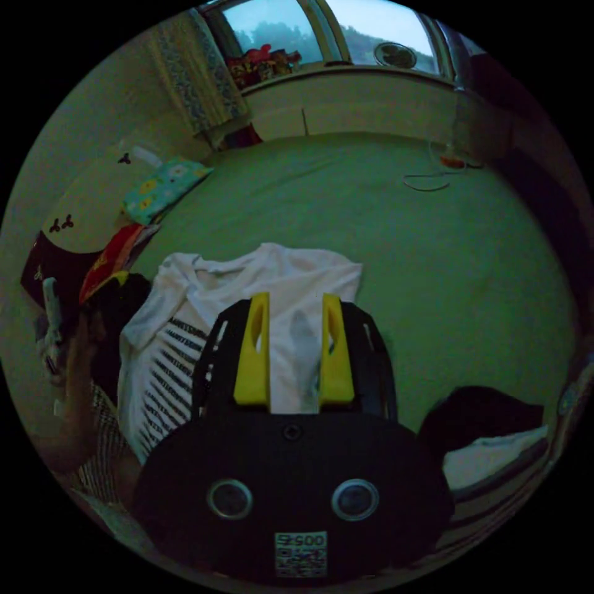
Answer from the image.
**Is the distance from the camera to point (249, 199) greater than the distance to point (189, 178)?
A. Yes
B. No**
B. No

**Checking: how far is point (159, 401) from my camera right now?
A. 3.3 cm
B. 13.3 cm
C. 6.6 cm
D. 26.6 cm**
D. 26.6 cm

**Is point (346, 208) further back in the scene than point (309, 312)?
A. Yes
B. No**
A. Yes

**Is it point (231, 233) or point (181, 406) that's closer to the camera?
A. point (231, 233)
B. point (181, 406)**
B. point (181, 406)

